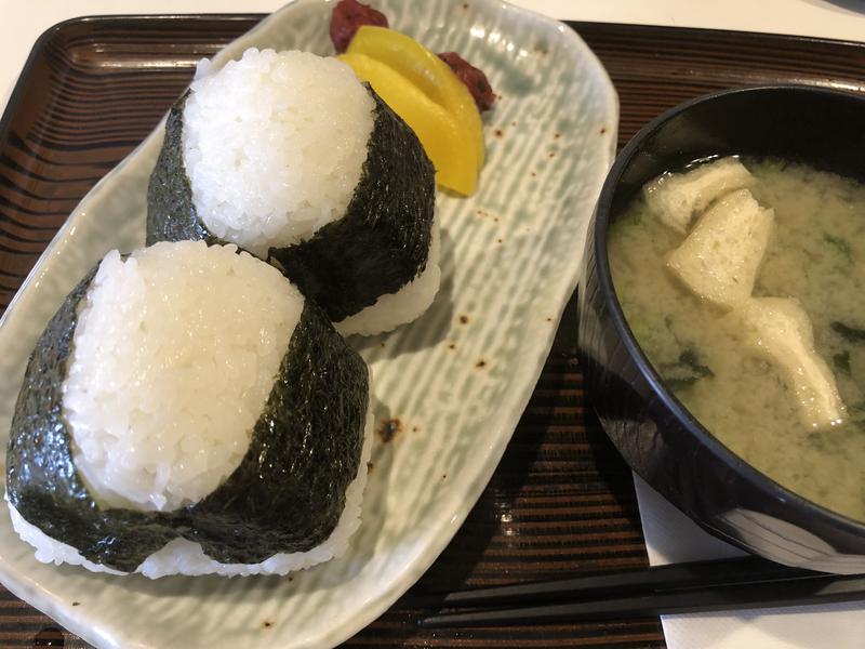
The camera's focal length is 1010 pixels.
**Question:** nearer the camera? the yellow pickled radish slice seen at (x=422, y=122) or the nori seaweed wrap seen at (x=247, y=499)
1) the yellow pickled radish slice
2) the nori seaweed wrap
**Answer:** 2

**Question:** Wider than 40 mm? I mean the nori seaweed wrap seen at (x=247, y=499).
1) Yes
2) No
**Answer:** 1

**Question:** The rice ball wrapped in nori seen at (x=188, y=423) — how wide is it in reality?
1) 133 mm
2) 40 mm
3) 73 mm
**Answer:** 3

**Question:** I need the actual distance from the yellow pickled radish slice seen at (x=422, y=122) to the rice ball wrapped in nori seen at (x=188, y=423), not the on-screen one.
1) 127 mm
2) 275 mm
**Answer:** 1

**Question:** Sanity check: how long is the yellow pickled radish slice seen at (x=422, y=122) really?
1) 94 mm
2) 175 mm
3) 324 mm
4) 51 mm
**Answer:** 4

